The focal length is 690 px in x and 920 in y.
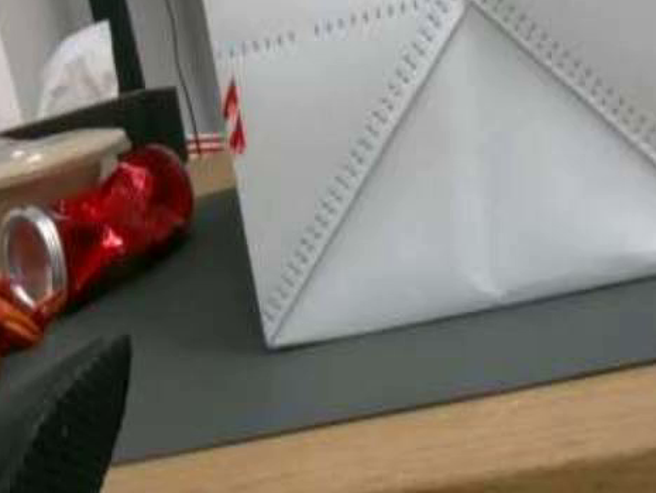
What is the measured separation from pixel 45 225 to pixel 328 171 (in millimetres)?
216

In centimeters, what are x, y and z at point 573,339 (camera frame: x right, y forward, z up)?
(8.5, 23.1, -2.4)

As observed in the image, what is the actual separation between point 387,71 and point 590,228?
3.48 inches

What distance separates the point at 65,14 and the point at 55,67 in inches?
8.60

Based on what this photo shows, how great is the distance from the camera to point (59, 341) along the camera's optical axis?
37.1cm

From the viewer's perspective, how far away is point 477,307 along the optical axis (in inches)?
10.52

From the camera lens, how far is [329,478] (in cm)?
19.7

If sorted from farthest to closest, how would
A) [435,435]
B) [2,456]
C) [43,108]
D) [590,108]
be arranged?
[43,108]
[590,108]
[435,435]
[2,456]

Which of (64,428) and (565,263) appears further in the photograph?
(565,263)

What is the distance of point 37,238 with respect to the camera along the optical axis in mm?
405

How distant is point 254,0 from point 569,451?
164 mm

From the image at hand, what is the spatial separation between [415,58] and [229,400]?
0.118 m

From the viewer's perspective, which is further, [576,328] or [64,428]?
[576,328]

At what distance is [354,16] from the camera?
0.254 m

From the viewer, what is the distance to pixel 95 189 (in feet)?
1.532

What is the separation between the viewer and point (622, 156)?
249 mm

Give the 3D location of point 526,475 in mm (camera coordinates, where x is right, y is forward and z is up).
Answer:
(53, 175, -45)

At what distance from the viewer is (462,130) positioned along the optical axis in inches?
10.05

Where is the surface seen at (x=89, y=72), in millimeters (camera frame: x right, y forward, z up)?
(-269, 797, 146)

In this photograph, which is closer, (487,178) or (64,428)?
(64,428)

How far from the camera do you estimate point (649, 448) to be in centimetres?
16.9

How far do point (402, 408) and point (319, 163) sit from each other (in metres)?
0.083

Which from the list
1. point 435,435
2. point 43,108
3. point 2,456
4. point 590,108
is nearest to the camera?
point 2,456
